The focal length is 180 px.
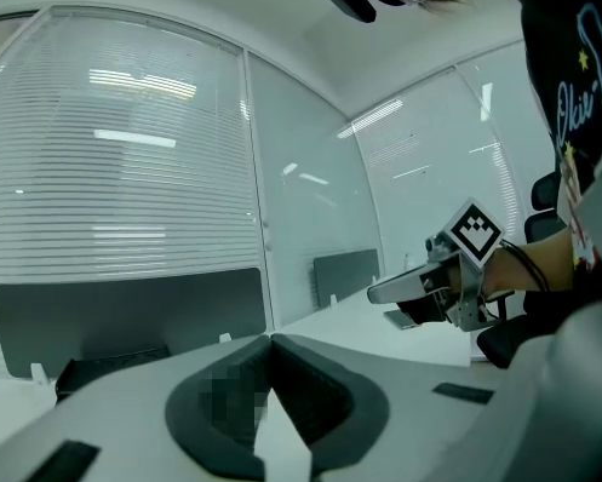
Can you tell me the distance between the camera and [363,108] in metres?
1.567

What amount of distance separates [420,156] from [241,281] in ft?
5.443

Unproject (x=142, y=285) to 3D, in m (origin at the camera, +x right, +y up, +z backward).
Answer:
(-0.387, -0.112, -0.343)

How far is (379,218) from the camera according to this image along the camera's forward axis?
1.617 metres

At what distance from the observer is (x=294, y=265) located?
2.594 feet

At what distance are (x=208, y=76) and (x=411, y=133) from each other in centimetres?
158.5

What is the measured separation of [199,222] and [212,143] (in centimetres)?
32.7

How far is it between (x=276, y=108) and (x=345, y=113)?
43.03 inches

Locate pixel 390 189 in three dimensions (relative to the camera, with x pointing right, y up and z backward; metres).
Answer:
(0.801, 0.450, -1.543)

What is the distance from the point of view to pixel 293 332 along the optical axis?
2.014ft

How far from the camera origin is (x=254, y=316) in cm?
57.0

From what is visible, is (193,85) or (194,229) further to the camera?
(193,85)

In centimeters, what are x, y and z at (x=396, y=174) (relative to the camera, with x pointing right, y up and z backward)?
(84.9, 57.1, -149.7)

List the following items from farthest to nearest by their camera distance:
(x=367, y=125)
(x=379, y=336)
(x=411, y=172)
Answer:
(x=367, y=125), (x=411, y=172), (x=379, y=336)

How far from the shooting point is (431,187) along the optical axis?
1.312 m

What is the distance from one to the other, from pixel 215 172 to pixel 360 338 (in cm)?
73.6

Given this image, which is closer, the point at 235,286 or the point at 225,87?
the point at 235,286

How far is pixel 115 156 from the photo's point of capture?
0.346 m

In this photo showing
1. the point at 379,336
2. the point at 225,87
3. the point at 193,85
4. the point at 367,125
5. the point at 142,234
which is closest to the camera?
the point at 142,234

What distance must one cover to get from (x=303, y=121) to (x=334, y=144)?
351 millimetres

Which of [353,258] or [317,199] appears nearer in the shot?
[317,199]

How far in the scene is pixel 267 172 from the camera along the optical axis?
76.5 cm

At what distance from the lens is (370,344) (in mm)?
465
